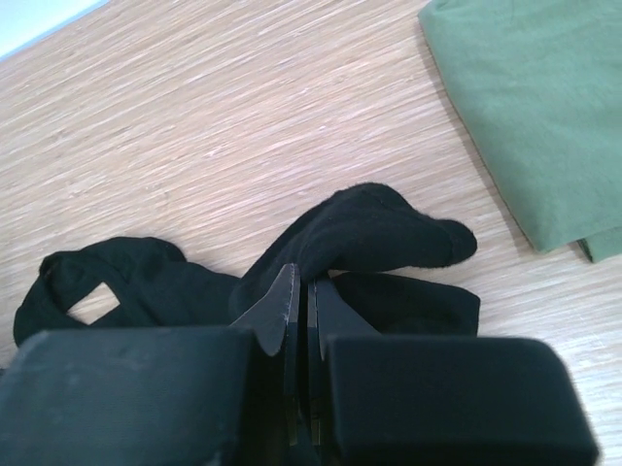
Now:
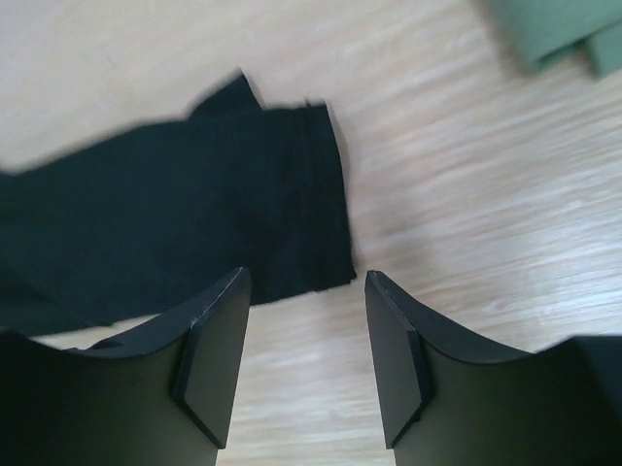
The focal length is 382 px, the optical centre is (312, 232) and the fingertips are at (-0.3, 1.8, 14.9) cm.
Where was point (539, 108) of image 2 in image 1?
[549, 279]
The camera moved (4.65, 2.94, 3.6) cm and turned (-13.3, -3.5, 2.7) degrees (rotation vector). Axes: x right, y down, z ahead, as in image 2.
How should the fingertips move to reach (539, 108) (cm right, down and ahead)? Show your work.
In image 1: (549, 279)
Lens distortion: small
With the camera's turn undone = (549, 279) rotated by (13.3, 3.5, -2.7) degrees = (583, 178)
Disparity in y = 178 − 108 = 70 px
Pixels from centre = 178 − 232 = -54 px
Depth = (focal length × move down − pixels from centre × move ahead) ÷ disparity = (382 × 2.94 − (-54) × 3.6) ÷ 70 = (1123.08 − (-194.4)) ÷ 70 = 1317.48 ÷ 70 = 18.8 cm
Right of the camera ≈ 11.4 cm
Down from the camera ≈ -6.2 cm
From the fingertips = (right, down, depth) − fingertips = (11.4, -6.2, 18.8) − (-0.3, 1.8, 14.9) = (11.7, -8.0, 3.9) cm
Is that point where the fingertips would close? no
